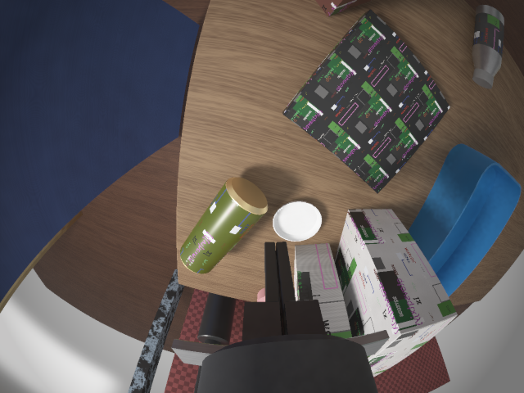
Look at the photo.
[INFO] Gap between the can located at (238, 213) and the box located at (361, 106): 8 cm
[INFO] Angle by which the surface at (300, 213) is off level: 0°
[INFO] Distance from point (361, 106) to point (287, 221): 16 cm
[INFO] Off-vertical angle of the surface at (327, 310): 0°
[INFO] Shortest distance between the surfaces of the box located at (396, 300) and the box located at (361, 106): 3 cm
